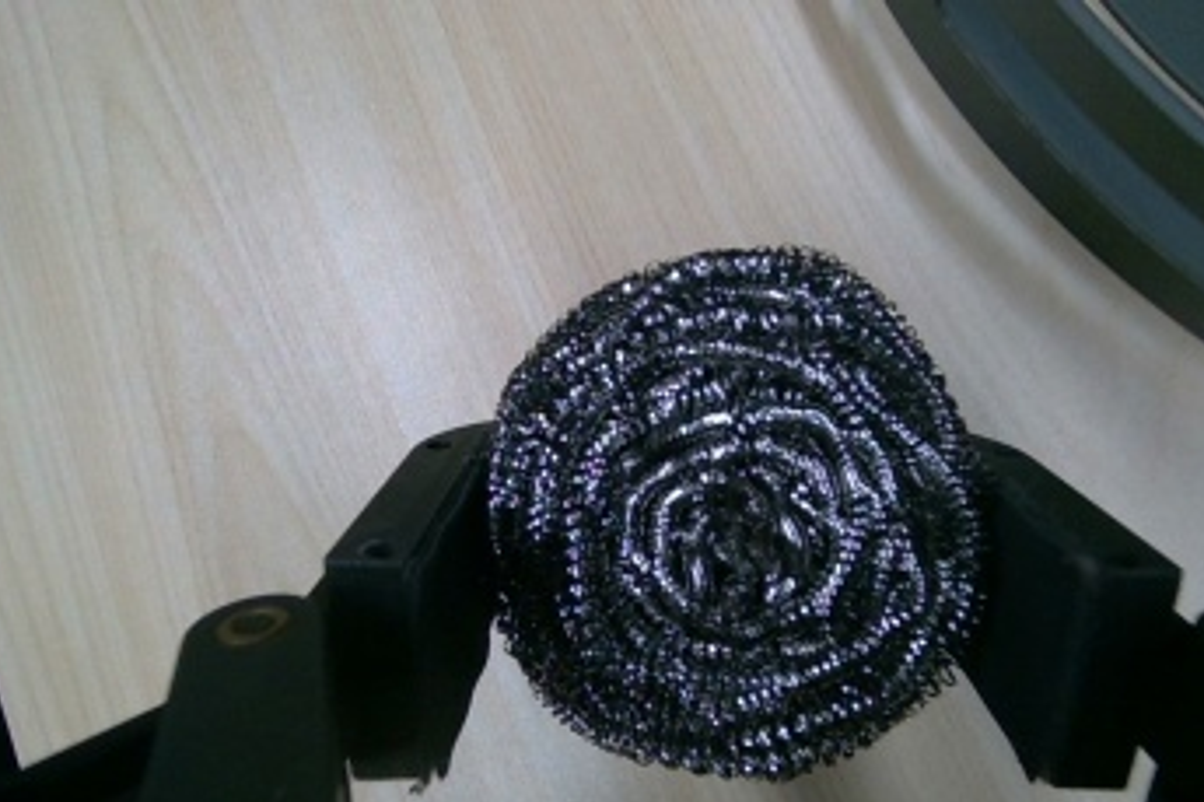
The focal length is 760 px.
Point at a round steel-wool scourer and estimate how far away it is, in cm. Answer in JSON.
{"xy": [733, 492], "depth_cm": 6.9}
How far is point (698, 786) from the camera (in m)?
0.148
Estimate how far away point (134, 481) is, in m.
0.166
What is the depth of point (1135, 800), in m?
0.128
